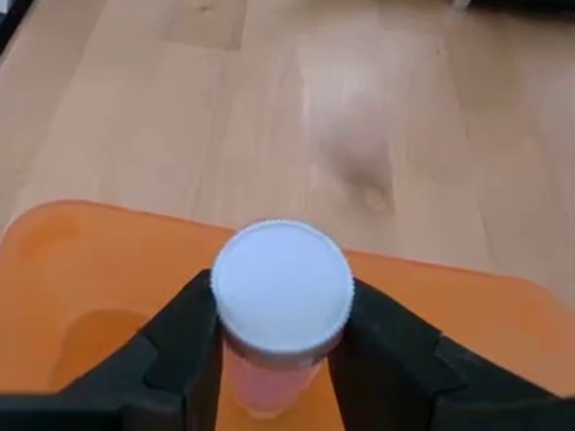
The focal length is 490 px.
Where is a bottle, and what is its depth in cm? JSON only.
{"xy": [280, 270], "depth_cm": 8.8}
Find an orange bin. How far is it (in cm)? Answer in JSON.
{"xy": [95, 262], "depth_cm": 18.9}
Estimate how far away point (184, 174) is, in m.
0.258
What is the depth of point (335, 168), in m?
0.271
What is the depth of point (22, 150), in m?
0.258
